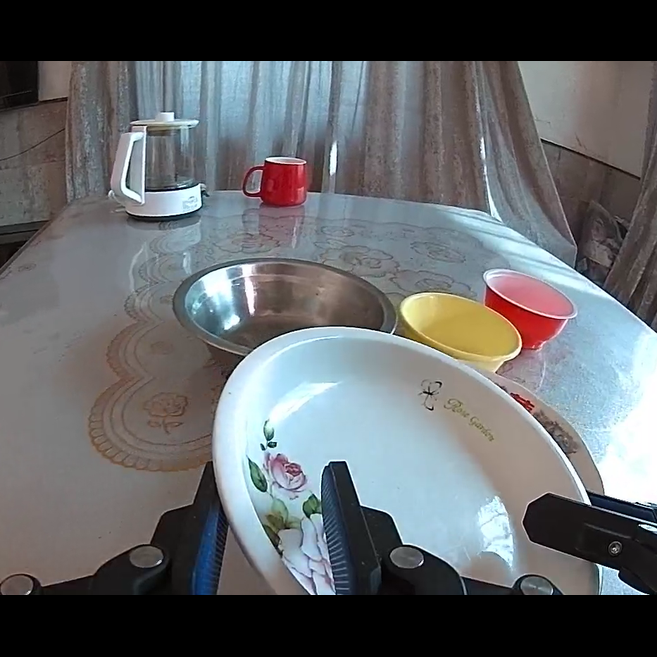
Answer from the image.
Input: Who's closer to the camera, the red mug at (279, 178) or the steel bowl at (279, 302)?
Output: The steel bowl
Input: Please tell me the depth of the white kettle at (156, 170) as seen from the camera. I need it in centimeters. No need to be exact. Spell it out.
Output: Sixty-two centimetres
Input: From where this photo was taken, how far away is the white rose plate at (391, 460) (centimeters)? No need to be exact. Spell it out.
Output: Sixteen centimetres
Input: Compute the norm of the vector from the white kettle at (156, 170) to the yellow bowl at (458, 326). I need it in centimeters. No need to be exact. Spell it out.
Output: Fifty-two centimetres
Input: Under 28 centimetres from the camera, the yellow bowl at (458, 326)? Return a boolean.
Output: False
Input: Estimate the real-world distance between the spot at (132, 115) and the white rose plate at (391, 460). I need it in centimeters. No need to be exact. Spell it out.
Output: One hundred ninety-six centimetres
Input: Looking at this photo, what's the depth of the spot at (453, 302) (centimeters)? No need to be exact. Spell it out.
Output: Forty-two centimetres
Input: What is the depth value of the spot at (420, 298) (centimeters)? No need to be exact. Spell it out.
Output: Forty-one centimetres
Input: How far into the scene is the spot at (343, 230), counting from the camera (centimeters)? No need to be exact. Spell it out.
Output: Seventy centimetres
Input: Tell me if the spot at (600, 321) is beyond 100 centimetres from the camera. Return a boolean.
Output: False
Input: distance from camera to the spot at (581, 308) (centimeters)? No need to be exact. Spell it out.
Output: Fifty-eight centimetres
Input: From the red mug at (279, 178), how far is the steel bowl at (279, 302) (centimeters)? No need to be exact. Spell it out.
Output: Forty-five centimetres
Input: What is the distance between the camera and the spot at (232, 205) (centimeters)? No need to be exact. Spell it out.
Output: Seventy-six centimetres
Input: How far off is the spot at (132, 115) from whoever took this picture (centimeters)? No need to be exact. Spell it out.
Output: One hundred sixty-one centimetres
